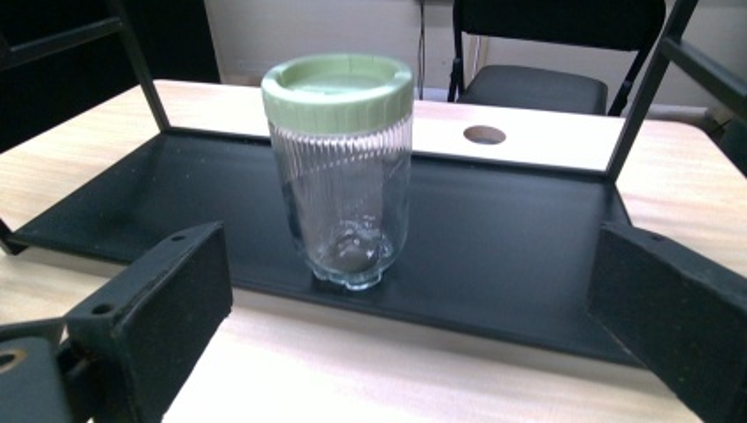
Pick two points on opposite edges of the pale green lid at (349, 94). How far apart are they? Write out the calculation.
True span ≈ 7.2 cm
Edge pixels: (263, 94), (413, 94)
Span in the image = 413 − 263 = 150 px
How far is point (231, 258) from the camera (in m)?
0.290
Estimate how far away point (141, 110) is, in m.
0.538
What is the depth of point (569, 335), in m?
0.231
